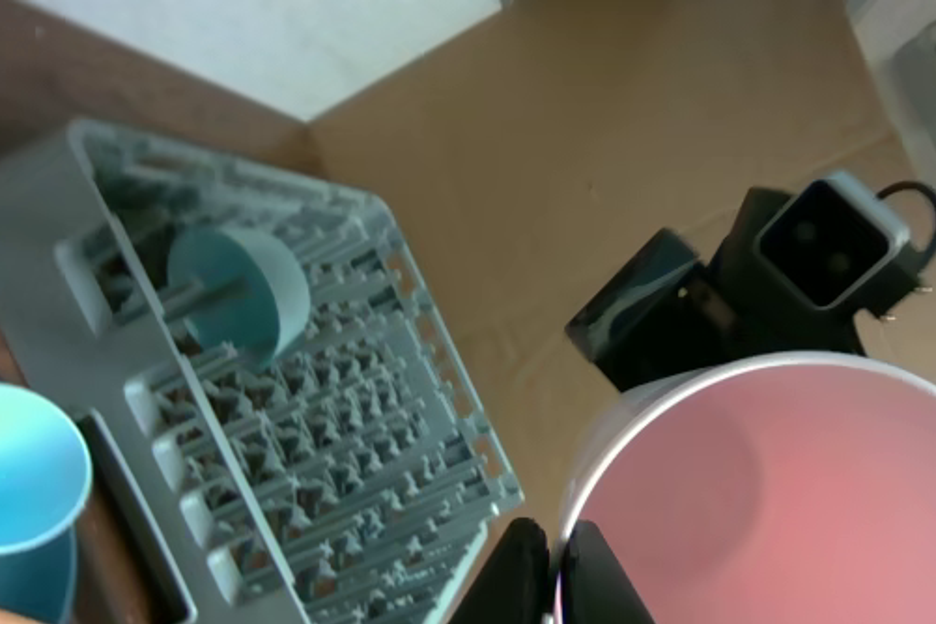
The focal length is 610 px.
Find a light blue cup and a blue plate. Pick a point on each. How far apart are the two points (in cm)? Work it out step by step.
Light blue cup: pixel (17, 460), depth ≈ 28.5 cm
Blue plate: pixel (23, 581), depth ≈ 30.1 cm
Gap across the image ≈ 6.5 cm
Depth gap = 30.1 - 28.5 = 1.6 cm
Total distance = √(gap across the image² + depth gap²) = √(6.5² + 1.6²) = 6.7 cm
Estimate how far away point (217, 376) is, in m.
0.492
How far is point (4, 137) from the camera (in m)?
0.438
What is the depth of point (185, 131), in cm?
65.1
